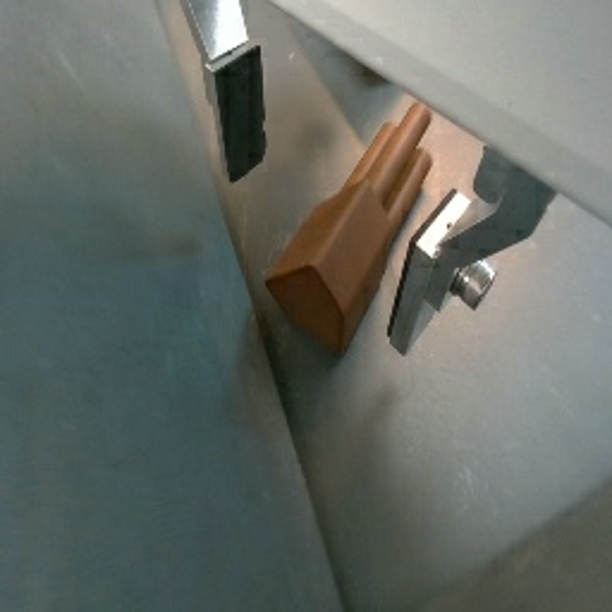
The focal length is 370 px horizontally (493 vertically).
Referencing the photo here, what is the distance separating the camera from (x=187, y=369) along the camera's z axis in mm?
125

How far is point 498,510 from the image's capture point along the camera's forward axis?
0.14 m

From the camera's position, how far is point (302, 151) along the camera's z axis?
0.23 m

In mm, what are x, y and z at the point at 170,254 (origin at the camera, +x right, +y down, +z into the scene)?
(-52, -16, 150)

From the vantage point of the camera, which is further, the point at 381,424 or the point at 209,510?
the point at 381,424

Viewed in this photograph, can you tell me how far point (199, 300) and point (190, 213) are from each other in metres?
0.04

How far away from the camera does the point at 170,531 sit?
9.4cm

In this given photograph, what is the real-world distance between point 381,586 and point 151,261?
0.12m

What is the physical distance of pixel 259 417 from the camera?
136 millimetres

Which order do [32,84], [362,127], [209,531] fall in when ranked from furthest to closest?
1. [362,127]
2. [32,84]
3. [209,531]

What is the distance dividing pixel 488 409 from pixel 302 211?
11.7 cm

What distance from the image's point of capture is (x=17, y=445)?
82 millimetres

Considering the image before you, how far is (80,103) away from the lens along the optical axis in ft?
0.54

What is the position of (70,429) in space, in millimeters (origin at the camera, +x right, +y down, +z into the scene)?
(-56, 23, 91)

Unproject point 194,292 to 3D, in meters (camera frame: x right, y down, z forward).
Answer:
(-0.041, -0.004, 0.148)

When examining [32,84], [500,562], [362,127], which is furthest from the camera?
[362,127]

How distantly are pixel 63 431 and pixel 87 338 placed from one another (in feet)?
0.08

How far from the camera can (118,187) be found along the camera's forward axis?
0.15 meters

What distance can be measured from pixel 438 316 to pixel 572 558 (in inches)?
3.24

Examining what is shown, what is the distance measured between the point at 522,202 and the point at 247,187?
0.528 ft

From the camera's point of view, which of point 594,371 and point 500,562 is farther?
point 594,371

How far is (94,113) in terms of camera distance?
6.54 inches
